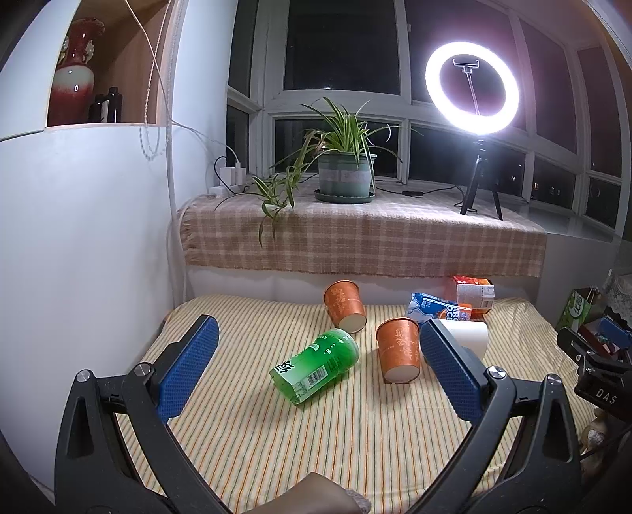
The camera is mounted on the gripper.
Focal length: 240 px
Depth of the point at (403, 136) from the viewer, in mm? 1055mm
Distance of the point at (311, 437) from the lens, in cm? 22.7cm
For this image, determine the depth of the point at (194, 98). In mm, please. 471mm
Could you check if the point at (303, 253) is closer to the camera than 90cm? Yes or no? yes
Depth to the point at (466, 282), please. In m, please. 0.425m
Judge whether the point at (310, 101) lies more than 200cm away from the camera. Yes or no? no
